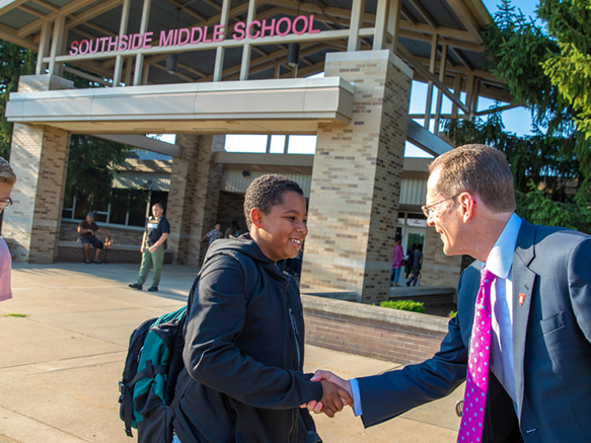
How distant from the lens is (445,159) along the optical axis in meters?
1.89

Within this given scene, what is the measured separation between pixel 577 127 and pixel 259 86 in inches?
244

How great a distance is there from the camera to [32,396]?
430 cm

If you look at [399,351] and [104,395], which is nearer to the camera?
[104,395]

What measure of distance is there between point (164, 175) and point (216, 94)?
14140 millimetres

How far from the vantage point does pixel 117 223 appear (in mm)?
24930

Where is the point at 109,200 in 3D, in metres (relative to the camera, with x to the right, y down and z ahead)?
(-8.17, -0.94, 21.93)

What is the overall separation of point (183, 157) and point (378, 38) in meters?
11.3

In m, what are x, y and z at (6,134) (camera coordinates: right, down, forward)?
(-9.28, -2.80, 15.97)

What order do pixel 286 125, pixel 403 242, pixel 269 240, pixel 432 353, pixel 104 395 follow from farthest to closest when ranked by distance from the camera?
1. pixel 403 242
2. pixel 286 125
3. pixel 432 353
4. pixel 104 395
5. pixel 269 240

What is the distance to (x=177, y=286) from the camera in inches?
483

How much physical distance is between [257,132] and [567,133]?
680 centimetres

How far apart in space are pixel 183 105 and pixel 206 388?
9936 mm

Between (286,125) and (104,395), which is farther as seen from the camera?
(286,125)

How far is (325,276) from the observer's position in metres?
9.71

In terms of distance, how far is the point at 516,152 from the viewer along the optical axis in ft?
38.6

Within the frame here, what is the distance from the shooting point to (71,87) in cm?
1412

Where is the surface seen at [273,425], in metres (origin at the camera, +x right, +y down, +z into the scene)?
(-0.09, 0.81, 1.97)

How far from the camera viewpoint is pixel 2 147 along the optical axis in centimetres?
1660

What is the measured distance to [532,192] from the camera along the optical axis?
31.8 ft

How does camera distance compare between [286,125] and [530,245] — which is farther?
[286,125]

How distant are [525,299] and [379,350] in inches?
209

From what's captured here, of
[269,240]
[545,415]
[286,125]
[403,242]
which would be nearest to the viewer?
[545,415]
